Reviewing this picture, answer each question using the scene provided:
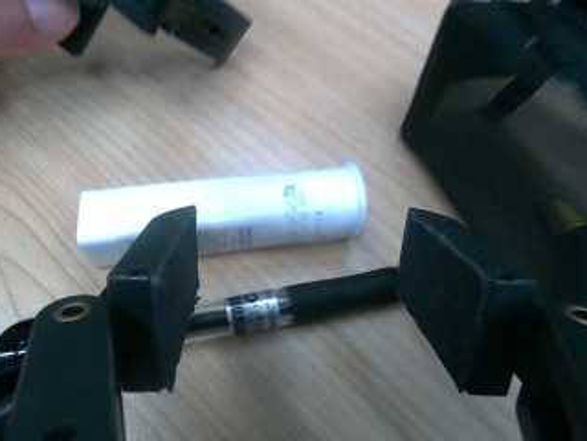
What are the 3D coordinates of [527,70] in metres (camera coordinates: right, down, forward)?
(0.059, -0.038, 0.105)

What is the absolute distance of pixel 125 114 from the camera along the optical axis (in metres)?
0.164

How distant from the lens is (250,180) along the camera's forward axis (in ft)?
0.416

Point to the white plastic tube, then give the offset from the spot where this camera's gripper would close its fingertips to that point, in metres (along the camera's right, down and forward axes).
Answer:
[226, 221], offset (-0.020, -0.006, 0.009)

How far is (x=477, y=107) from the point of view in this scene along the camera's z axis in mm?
125

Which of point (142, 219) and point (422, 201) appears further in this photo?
point (422, 201)

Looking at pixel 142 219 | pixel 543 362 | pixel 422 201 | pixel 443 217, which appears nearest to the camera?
pixel 543 362

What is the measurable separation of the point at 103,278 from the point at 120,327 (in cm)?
6.8

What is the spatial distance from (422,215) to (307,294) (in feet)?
0.146

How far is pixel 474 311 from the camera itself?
0.242 feet

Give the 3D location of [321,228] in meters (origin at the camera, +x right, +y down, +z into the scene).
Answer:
(0.009, 0.003, 0.129)

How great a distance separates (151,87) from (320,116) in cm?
7.7

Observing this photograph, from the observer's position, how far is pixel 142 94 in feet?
0.562

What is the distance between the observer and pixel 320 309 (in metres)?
0.124

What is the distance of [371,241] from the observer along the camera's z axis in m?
0.148

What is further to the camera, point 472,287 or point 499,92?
point 499,92

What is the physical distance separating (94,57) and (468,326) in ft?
0.622

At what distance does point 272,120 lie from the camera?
173 mm

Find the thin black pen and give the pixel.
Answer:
(288,304)
